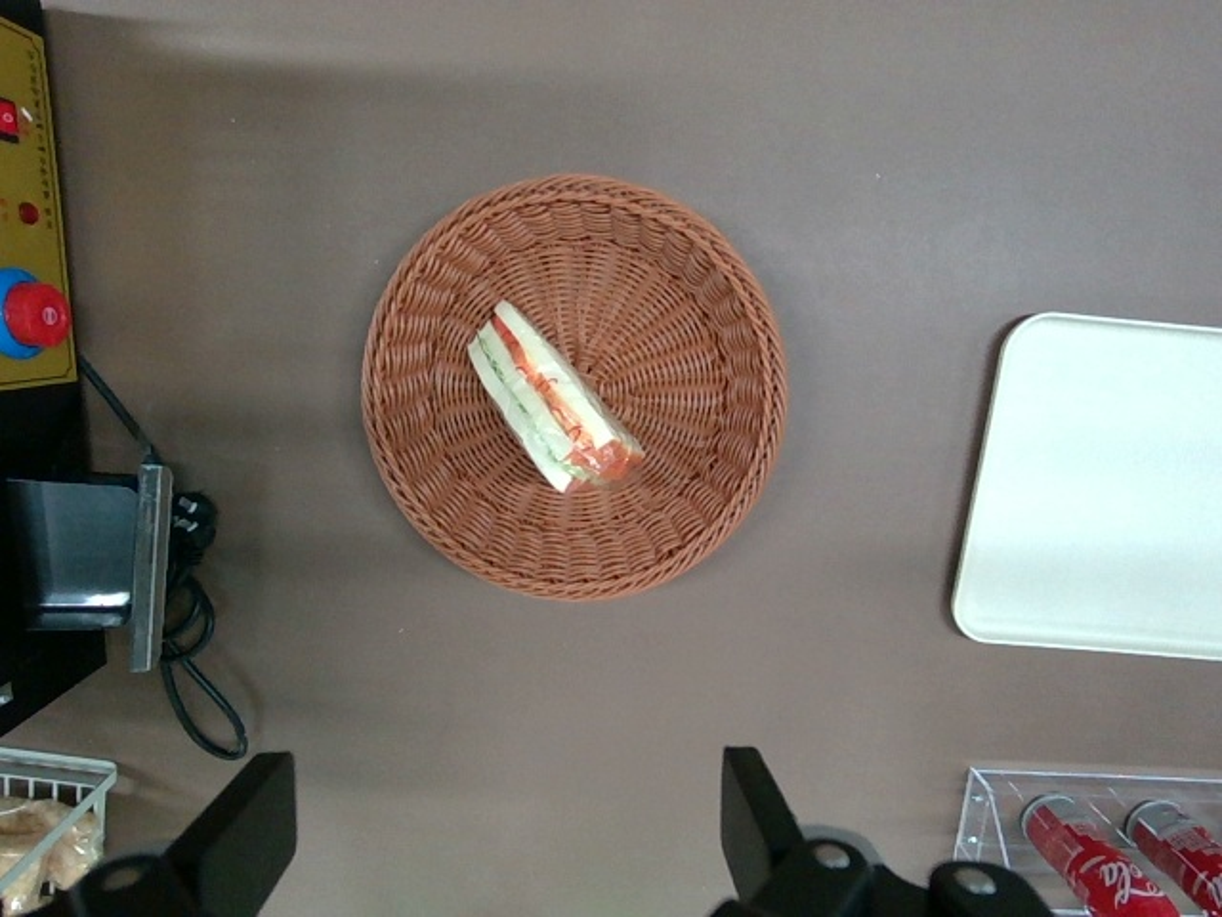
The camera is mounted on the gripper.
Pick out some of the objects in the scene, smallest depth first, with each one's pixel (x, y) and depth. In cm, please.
wrapped sandwich: [573, 440], 45.0 cm
brown wicker basket: [648, 300], 54.1 cm
red soda can: [1108, 883], 56.5 cm
white rectangular tray: [1095, 522], 58.9 cm
white plastic basket: [83, 784], 61.8 cm
clear plastic bin: [993, 801], 64.1 cm

